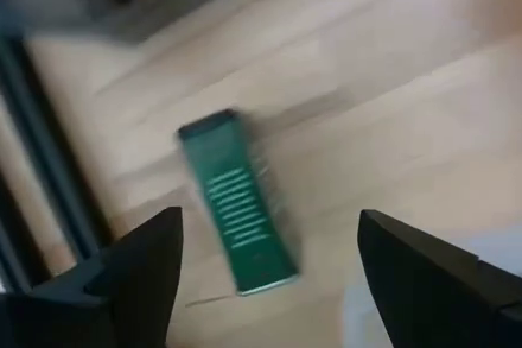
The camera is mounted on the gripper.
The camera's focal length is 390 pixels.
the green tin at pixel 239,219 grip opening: 26 millimetres
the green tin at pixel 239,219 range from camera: 173 millimetres
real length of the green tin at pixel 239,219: 82 millimetres
